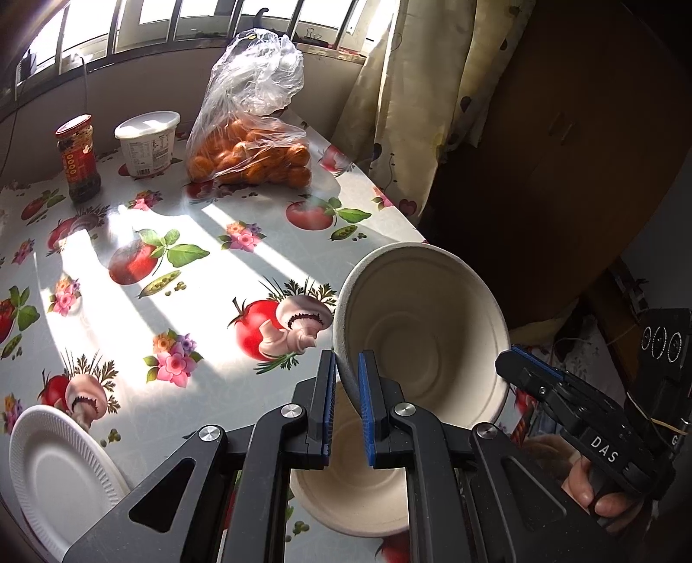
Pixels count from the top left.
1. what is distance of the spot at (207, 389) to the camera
196 millimeters
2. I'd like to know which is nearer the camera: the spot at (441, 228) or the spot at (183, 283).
The spot at (183, 283)
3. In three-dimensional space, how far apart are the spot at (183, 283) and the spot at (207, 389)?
118 millimeters
